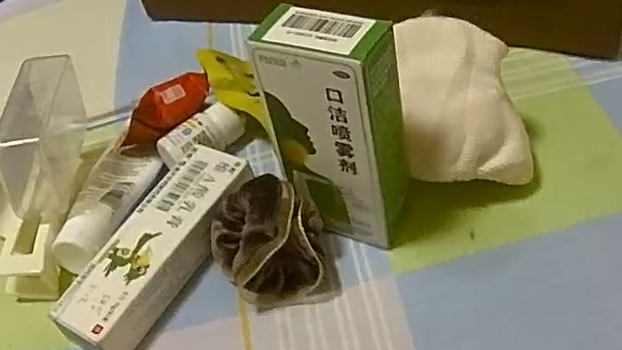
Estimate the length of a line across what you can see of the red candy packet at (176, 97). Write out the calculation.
Actual size ≈ 6.1 cm
Edge pixels: (123, 138), (206, 76)
Size in the image = sqrt((206 - 123)^2 + (138 - 76)^2) = 104 px
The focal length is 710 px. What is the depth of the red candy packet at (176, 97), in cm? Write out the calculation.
Distance = focal length * actual size / size in the image = 710 * 6.1 / 104 = 41.6 cm
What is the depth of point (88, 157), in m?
0.433
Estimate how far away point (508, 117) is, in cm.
34.2
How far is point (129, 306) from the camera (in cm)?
32.8
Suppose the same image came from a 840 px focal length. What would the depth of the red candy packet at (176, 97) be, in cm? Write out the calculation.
Distance = focal length * actual size / size in the image = 840 * 6.1 / 104 = 49.3 cm
